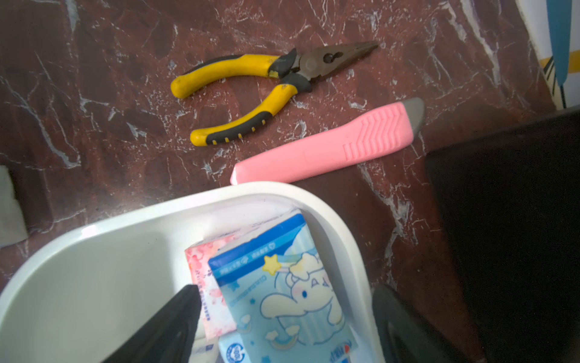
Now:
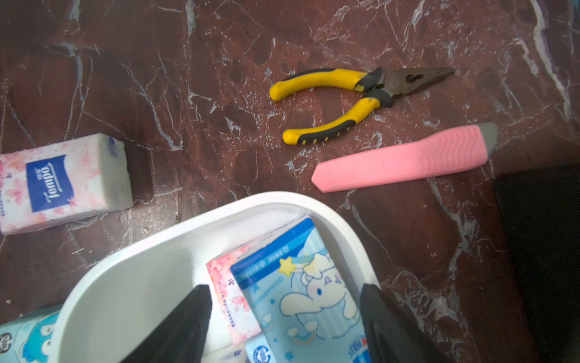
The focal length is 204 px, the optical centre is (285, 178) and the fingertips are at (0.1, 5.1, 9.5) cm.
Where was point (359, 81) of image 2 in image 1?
[270, 66]
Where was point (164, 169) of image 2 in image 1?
[62, 190]
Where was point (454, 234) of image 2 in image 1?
[388, 219]
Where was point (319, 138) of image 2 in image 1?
[230, 136]
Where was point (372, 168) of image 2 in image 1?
[293, 162]
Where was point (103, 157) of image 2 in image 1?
out of view
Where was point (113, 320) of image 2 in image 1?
out of view
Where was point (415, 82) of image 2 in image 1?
[334, 61]
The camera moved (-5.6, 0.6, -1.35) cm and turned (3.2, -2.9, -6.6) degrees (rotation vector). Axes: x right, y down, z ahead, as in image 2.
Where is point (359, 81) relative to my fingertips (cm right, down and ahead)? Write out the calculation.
In image 1: (270, 66)
Lens distortion: small
Without the rotation = (270, 66) rotated by (-3.2, 2.9, 6.6) degrees = (293, 80)
Disparity in x = 293 - 359 = -66 px
Pixels from centre = 293 - 285 = 8 px
Depth = (focal length · move right - pixels from centre · move ahead) / disparity = (204 · (-5.6) - 8 · (-1.35)) / (-66) = (-1142.4 - (-10.8)) / (-66) = -1131.6 / (-66) = 17.1 cm
Right of the camera ≈ 6.2 cm
Down from the camera ≈ -7.6 cm
Offset = (right, down, depth) - fingertips = (6.2, -7.6, 17.1) - (0.1, 5.1, 9.5) = (6.1, -12.7, 7.6) cm
Would the fingertips close on that exact spot? no
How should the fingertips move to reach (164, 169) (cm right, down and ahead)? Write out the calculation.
In image 1: (62, 190)
Lens distortion: small
Without the rotation = (62, 190) rotated by (-3.2, 2.9, 6.6) degrees = (83, 177)
Disparity in x = 83 - 164 = -81 px
Pixels from centre = 83 - 285 = -202 px
Depth = (focal length · move right - pixels from centre · move ahead) / disparity = (204 · (-5.6) - (-202) · (-1.35)) / (-81) = (-1142.4 - 272.7) / (-81) = -1415.1 / (-81) = 17.5 cm
Right of the camera = (x - centre x) · depth / focal length = (164 - 285) · 17.5 / 204 = -10.4 cm
Down from the camera = (y - centre y) · depth / focal length = (169 - 178) · 17.5 / 204 = -0.8 cm
Offset = (right, down, depth) - fingertips = (-10.4, -0.8, 17.5) - (0.1, 5.1, 9.5) = (-10.5, -5.9, 8.0) cm
Would the fingertips close on that exact spot? no
